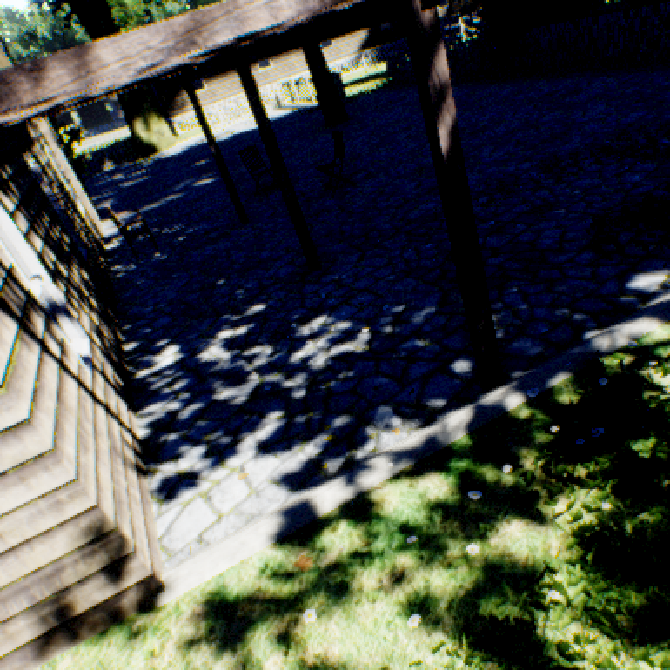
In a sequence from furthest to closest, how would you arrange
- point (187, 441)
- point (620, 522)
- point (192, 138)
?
point (192, 138)
point (187, 441)
point (620, 522)

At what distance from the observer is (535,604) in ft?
9.57

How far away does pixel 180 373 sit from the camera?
24.0 feet

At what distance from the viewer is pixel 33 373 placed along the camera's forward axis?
385 cm

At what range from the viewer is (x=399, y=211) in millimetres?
10506

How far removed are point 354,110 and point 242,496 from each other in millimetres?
23395

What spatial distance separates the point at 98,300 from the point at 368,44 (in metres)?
42.7

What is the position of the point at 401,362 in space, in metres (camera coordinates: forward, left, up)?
(5.79, -0.71, -0.32)

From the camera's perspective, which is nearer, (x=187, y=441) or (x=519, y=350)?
(x=519, y=350)

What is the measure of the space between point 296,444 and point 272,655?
2.09 meters

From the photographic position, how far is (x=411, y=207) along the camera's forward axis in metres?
10.5

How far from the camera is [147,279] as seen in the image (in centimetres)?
1174

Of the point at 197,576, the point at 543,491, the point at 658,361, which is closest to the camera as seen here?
the point at 543,491

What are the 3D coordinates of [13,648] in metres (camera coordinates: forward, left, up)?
(3.69, 2.13, -2.10)

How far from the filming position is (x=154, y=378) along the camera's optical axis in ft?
24.4

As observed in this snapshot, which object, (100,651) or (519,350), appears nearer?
(100,651)

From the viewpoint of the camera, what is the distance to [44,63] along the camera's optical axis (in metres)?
3.12

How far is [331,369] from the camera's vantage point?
242 inches

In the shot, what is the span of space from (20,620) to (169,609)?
913 mm

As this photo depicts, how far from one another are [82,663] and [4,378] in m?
2.01

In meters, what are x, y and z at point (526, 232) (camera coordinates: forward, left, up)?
(7.80, -2.71, 1.40)

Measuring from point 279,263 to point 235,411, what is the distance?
14.7ft

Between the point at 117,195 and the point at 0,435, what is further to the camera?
the point at 117,195
